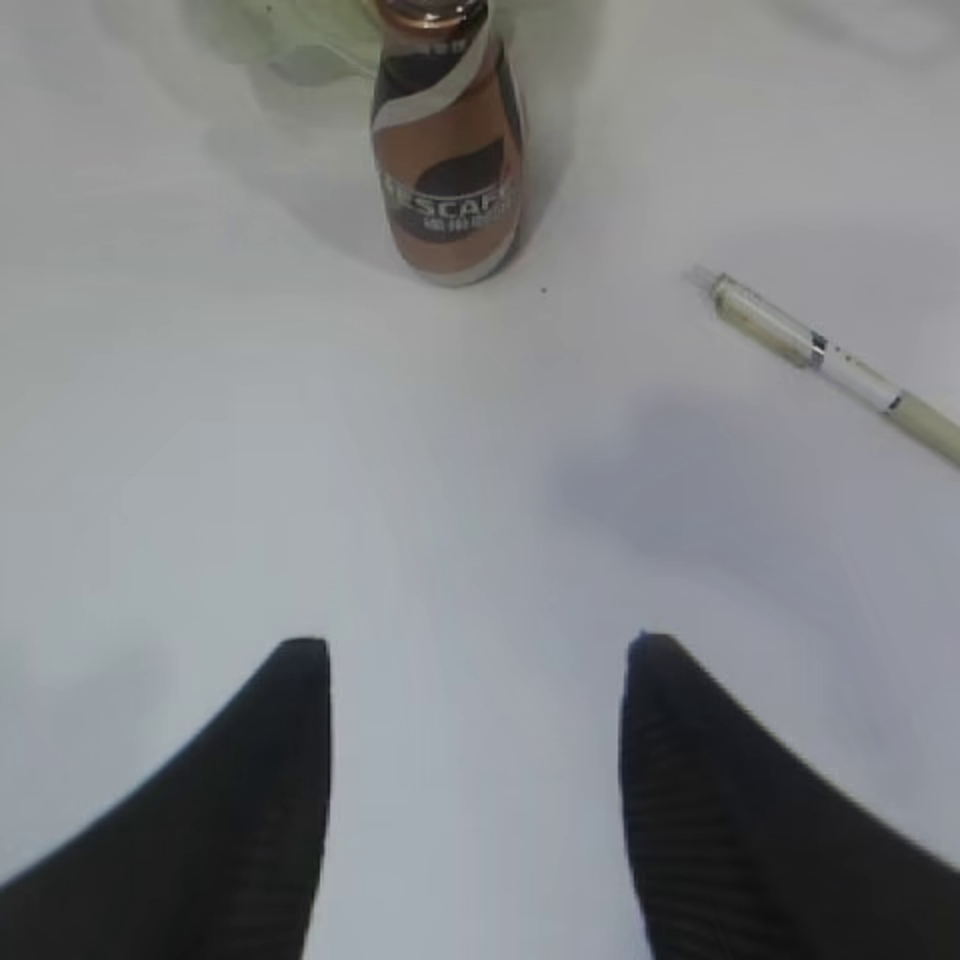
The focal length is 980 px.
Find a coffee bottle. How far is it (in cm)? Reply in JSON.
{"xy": [445, 109], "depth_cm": 31.8}
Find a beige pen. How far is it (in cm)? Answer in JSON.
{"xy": [739, 305], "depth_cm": 39.5}
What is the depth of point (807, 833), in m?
0.08
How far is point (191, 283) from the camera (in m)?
0.42
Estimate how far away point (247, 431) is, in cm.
39.6
